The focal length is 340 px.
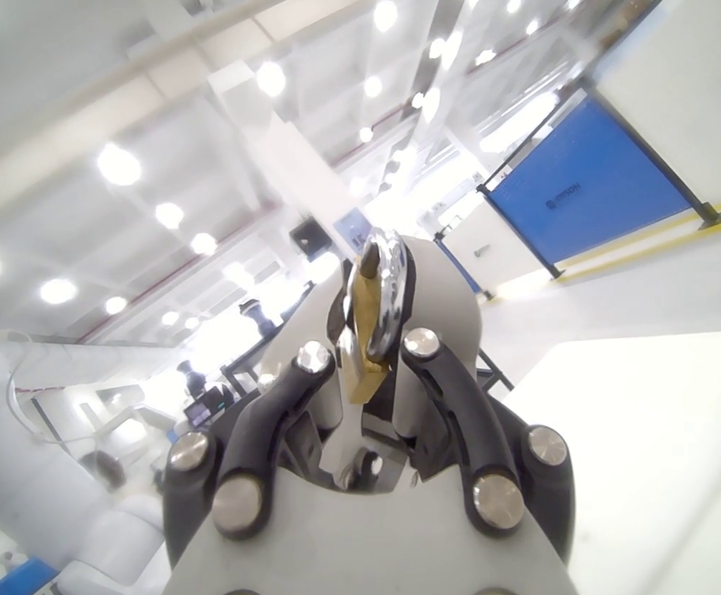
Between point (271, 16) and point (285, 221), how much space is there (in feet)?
9.433

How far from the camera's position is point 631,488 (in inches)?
12.75

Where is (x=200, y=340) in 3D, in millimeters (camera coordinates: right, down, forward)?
(-2711, 721, 5920)

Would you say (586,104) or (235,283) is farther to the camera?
(235,283)

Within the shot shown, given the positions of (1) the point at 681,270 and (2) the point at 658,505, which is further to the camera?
(1) the point at 681,270

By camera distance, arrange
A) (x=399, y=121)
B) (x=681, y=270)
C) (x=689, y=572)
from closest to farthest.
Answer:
(x=689, y=572) < (x=681, y=270) < (x=399, y=121)

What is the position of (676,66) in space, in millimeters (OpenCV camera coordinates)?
(1579, -1149, 1459)

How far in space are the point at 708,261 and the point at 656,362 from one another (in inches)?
70.35

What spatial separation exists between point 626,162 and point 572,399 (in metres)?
2.312

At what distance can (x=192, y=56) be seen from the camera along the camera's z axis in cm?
237.5

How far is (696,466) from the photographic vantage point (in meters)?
0.286

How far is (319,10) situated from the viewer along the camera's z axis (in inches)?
97.86

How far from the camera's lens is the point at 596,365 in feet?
1.740

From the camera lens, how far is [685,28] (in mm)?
1319

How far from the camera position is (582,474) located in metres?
0.391

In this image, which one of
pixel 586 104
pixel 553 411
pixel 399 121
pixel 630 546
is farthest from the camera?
pixel 399 121

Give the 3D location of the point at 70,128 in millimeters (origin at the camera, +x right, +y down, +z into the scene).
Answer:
(-2018, -1163, 2278)

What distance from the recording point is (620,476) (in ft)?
1.131

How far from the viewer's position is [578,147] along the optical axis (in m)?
2.249

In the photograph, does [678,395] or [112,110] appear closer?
[678,395]

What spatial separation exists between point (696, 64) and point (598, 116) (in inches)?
24.07

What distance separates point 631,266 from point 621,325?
63.6 centimetres

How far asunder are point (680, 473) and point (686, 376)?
5.34 inches
